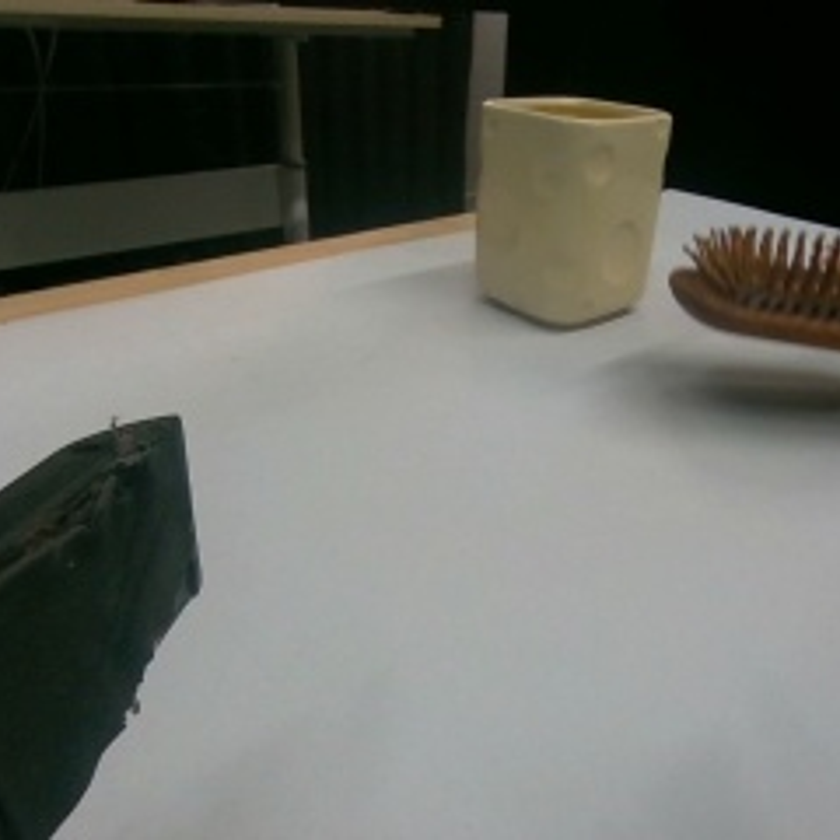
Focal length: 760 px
If the cup were moved halfway toward the hairbrush, would it then be left of the hairbrush in the camera's view? Answer: yes
If the cup stays put and the hairbrush is nudged sideways toward it, is the hairbrush nudged left or right? Answer: left
